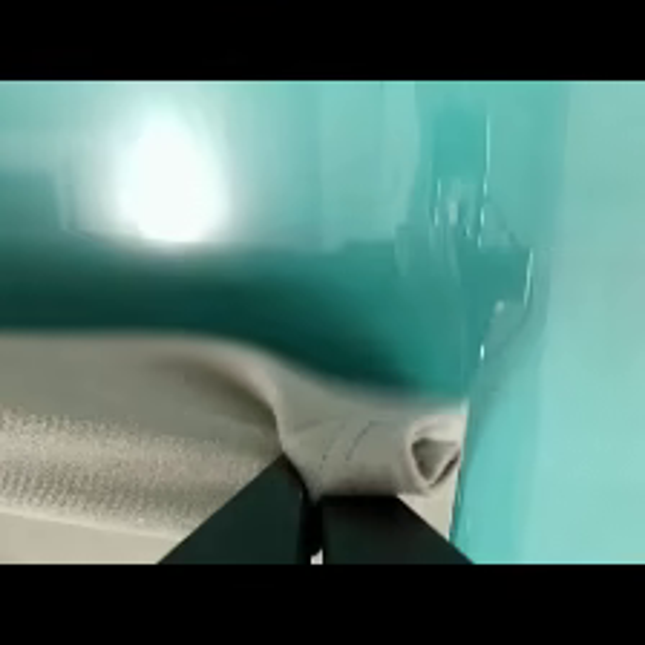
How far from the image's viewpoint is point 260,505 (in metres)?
0.12

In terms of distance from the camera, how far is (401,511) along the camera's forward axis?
0.398ft

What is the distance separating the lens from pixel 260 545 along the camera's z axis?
0.357ft

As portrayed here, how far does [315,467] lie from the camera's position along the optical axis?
0.482 ft

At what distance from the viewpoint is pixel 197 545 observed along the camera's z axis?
0.11 m

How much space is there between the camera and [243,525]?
11.6 cm

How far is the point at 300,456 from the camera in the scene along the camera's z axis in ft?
0.50
